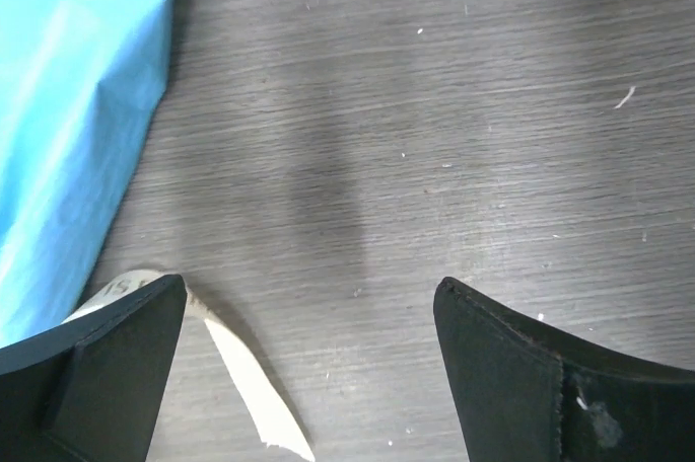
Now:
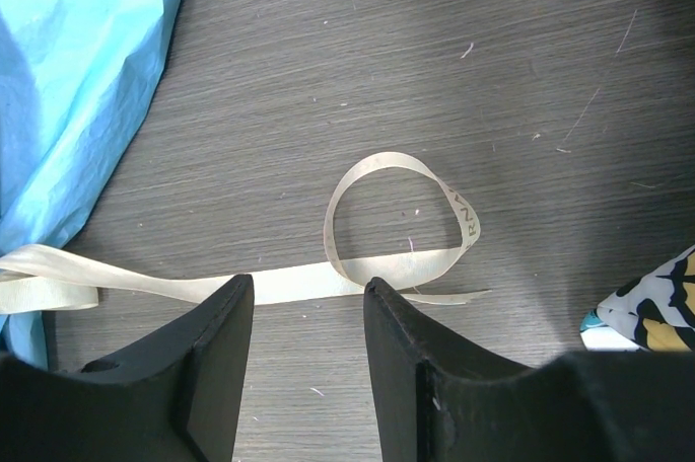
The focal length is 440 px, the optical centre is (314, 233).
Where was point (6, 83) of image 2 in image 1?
out of view
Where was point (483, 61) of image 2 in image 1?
[645, 115]
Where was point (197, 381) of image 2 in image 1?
on the gripper
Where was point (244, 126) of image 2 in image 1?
[293, 188]
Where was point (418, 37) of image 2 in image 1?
[559, 71]
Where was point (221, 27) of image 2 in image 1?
[245, 21]
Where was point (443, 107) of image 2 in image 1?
[586, 179]
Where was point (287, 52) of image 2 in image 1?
[359, 75]
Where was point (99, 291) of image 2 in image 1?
hidden
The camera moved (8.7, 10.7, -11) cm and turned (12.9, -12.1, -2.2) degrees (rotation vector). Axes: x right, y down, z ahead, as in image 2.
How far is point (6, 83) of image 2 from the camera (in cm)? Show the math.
Same point in image 1: out of view, so can't triangulate
Depth ≈ 30.2 cm
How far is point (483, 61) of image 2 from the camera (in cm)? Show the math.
Same point in image 1: (645, 115)
Lens distortion: small
With the camera's turn undone = (645, 115) rotated by (-12.9, 12.1, 2.2) degrees = (807, 220)
Parallax in x = 807 − 483 = 324 px
Pixels from centre = 807 − 314 = 493 px
Depth = (focal length × move right − pixels from centre × move ahead) ÷ parallax = (440 × 8.7 − 493 × (-11)) ÷ 324 = (3828 − (-5423)) ÷ 324 = 9251 ÷ 324 = 28.6 cm
